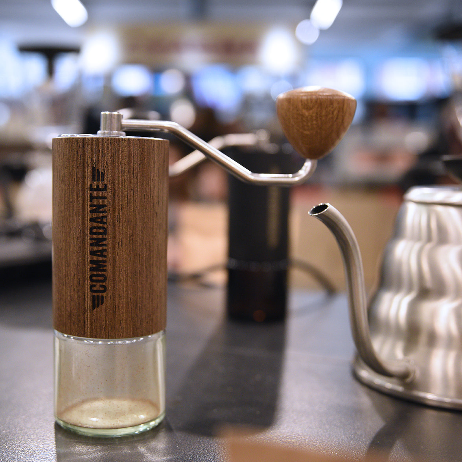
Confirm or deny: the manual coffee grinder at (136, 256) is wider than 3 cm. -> yes
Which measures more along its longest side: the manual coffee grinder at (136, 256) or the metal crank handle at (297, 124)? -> the manual coffee grinder
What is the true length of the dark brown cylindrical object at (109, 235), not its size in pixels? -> 10.5 cm
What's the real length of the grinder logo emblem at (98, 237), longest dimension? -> 7.3 cm
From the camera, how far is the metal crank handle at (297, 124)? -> 44.2 cm
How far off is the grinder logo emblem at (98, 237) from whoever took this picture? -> 42.7 cm
